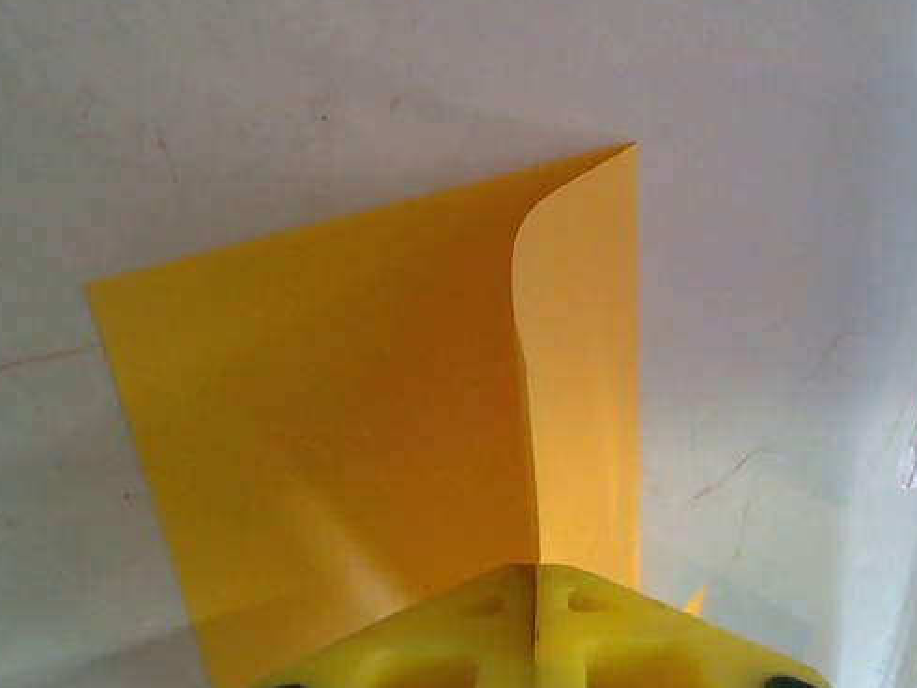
Distance the end effector must still advance to come level with the paper at column 381, row 401? -> About 1.1 inches
Gripper needs to face the paper at column 381, row 401. What's the shift across and up/down? -> Left by 0.9 inches; up by 0.5 inches
